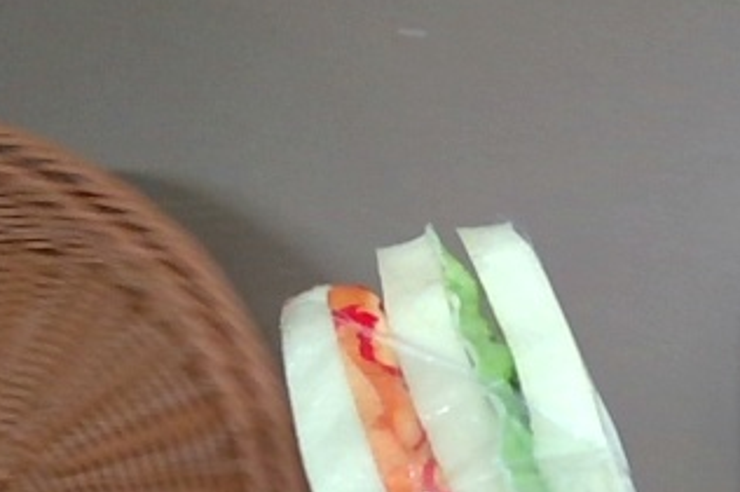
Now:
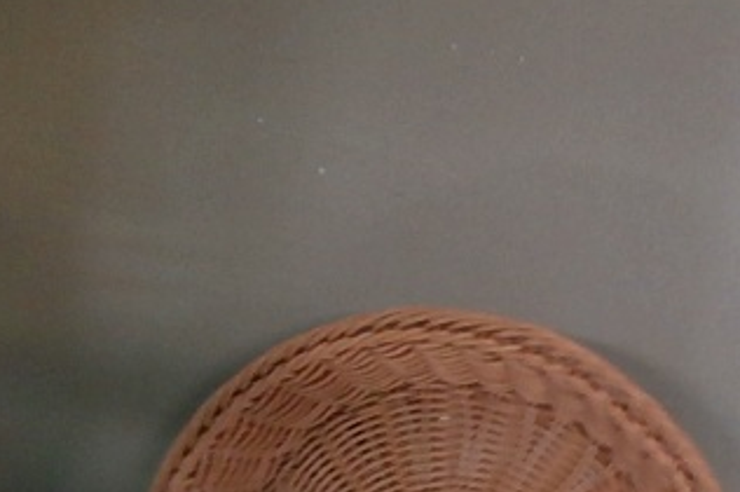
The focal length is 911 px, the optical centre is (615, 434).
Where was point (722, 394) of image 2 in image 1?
[287, 214]
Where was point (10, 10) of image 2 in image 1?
out of view
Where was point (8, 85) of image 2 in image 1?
out of view
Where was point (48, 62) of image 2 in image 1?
out of view
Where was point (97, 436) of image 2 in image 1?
out of view
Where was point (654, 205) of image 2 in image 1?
out of view
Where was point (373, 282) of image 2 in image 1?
out of view
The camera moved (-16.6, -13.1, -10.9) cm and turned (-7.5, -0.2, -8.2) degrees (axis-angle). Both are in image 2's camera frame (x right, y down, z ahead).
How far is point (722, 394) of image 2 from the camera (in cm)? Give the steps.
Same point in image 1: (287, 214)
Lens distortion: small
Corrected for the turn = (287, 214) rotated by (7.5, 0.2, 8.2) degrees = (321, 36)
Shift in x = 321 − 722 = -401 px
Pixels from centre = 321 − 615 = -294 px
Depth = (focal length × move right − pixels from centre × move ahead) ÷ shift = (911 × (-16.6) − (-294) × (-10.9)) ÷ (-401) = (-15122.6 − 3204.6) ÷ (-401) = -18327.2 ÷ (-401) = 45.7 cm
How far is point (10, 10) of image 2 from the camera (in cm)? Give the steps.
Same point in image 1: out of view, so can't triangulate
Estimated depth ≈ 44.0 cm
